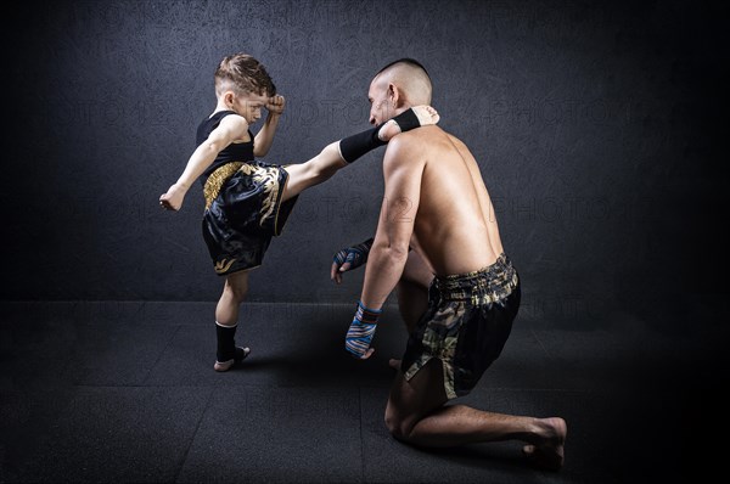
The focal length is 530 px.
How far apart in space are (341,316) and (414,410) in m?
1.10

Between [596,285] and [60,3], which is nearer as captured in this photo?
[60,3]

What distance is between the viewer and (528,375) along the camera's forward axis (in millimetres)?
2234

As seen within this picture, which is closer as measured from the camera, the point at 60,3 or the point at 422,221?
the point at 422,221

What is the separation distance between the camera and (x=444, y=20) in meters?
2.52

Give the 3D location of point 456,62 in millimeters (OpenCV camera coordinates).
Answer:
(447, -873, 2572)

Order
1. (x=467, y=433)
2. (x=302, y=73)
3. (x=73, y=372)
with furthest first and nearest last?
(x=302, y=73) → (x=73, y=372) → (x=467, y=433)

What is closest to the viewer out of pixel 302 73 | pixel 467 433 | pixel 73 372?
pixel 467 433

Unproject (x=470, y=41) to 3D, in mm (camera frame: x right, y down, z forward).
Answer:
(509, -967, 2555)

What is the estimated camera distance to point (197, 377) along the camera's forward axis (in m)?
2.15

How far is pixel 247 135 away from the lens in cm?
201

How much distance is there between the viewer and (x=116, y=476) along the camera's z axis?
5.21 feet

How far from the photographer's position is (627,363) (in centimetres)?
236

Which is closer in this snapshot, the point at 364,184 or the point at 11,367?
the point at 11,367

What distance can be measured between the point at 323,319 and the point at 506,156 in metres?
1.26

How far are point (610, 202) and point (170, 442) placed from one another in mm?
2395

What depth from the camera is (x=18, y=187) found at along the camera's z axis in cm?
269

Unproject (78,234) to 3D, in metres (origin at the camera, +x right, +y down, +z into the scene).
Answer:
(-1.50, -0.04, 2.76)

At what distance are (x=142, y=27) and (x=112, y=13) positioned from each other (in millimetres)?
150

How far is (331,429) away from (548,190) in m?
1.70

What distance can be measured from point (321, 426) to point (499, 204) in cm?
151

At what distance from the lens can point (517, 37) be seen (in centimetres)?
256

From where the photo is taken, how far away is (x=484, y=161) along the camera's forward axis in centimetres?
271
